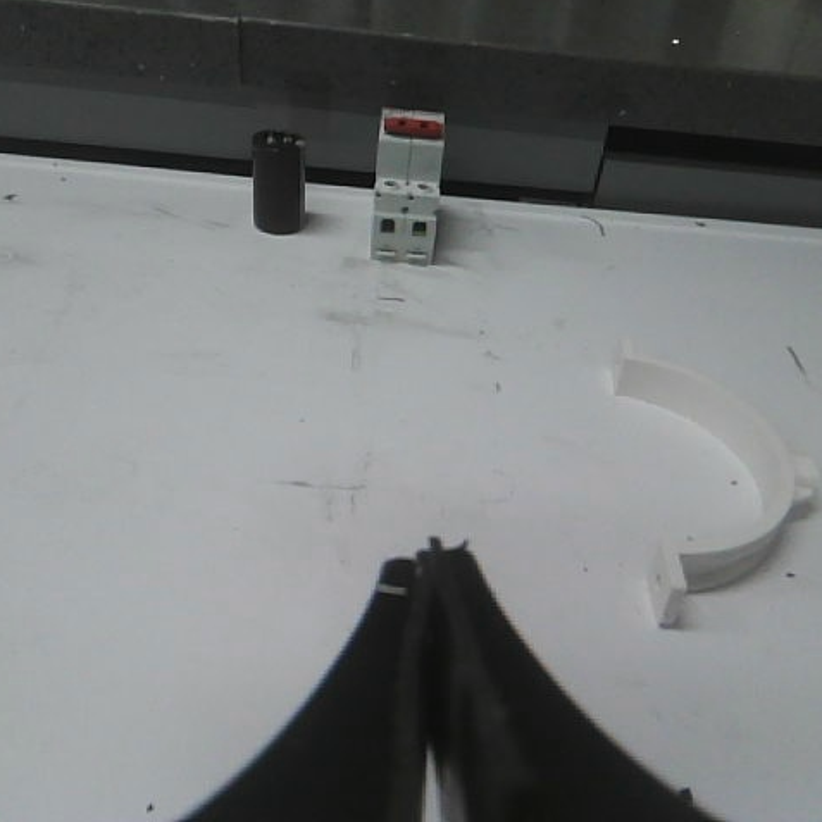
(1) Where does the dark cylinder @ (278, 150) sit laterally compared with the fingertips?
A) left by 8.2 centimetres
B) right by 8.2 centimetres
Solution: A)
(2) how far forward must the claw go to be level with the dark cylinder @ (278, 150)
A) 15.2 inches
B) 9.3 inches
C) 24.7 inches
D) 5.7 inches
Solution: A)
